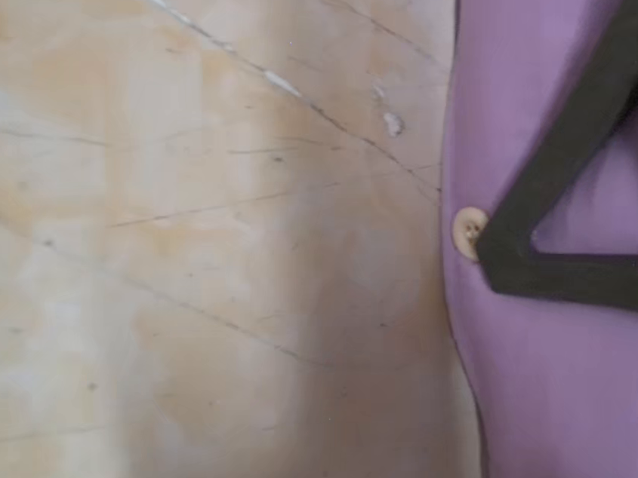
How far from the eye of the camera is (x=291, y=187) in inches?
5.43

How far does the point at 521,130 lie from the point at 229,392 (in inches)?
3.79

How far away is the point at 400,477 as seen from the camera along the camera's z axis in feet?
0.525

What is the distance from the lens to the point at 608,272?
0.098 metres

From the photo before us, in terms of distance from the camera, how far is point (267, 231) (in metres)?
0.136

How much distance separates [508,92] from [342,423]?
0.322 ft

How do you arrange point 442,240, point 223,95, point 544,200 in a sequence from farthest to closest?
point 442,240
point 223,95
point 544,200

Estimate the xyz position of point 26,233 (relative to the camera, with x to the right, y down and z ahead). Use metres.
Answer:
(-0.057, -0.001, 0.116)

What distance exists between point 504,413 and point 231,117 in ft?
0.336

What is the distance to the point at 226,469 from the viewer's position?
0.136 m

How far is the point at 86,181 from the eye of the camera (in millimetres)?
119

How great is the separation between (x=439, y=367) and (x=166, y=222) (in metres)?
0.093

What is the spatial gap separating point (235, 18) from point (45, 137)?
4.8 cm

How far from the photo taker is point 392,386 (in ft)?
0.512

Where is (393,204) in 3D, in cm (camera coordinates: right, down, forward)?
(2.4, -0.9, 15.2)

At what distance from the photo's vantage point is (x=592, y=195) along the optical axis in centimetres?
10.3

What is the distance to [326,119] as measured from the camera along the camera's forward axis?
140 millimetres

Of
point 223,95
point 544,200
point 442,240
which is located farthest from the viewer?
point 442,240

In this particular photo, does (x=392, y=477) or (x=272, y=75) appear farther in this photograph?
(x=392, y=477)

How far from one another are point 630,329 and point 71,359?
0.409 ft

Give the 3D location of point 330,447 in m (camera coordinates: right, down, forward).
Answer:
(0.004, 0.057, 0.148)

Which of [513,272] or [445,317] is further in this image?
[445,317]

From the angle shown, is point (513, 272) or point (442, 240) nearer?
point (513, 272)
